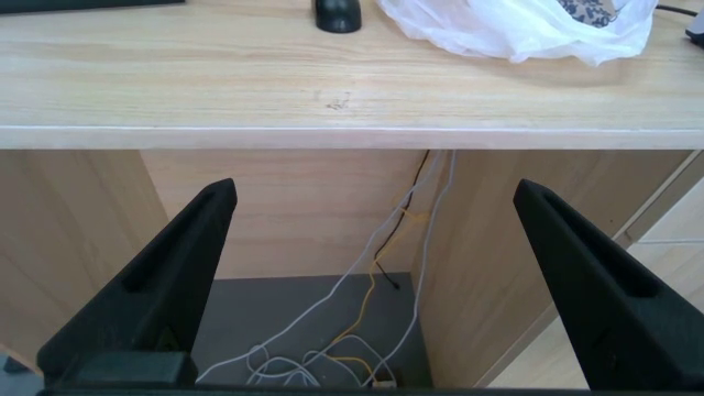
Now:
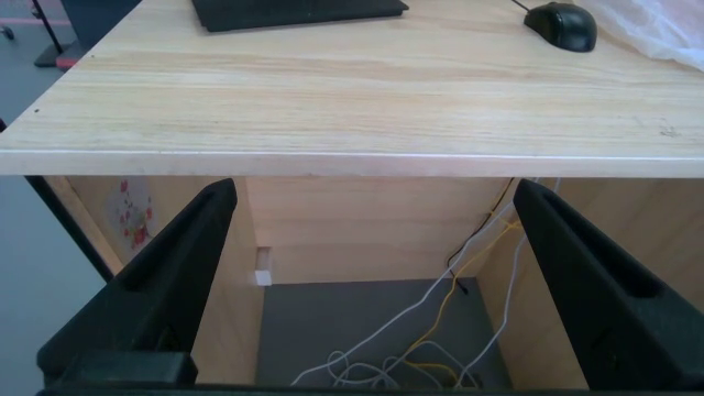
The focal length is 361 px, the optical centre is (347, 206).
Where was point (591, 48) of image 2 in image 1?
[354, 30]
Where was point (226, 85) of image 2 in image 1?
out of view
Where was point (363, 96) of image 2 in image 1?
[45, 74]
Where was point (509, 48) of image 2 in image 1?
[264, 31]
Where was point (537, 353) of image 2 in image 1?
[445, 347]
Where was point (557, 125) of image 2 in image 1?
[220, 99]
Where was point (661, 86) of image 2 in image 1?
[390, 63]
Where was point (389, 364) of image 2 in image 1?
[309, 358]
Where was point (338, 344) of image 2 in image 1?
[259, 336]
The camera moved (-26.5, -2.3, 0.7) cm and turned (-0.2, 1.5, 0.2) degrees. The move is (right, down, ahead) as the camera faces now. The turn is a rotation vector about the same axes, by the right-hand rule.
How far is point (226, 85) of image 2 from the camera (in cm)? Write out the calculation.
Match in image 1: out of view, so can't triangulate
Depth ~ 27.4 cm
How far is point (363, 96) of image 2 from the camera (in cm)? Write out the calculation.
Match in image 1: (45, 74)
Lens distortion: small
Corrected for the turn = (45, 74) rotated by (0.2, -1.5, -0.2) degrees = (28, 71)
Parallax in x = 28 - 363 = -335 px
Pixels from centre = 28 - 347 = -319 px
Depth = (focal length * move right - pixels from centre * move ahead) / parallax = (361 * (-26.5) - (-319) * 0.7) / (-335) = (-9566.5 - (-223.3)) / (-335) = -9343.2 / (-335) = 27.9 cm
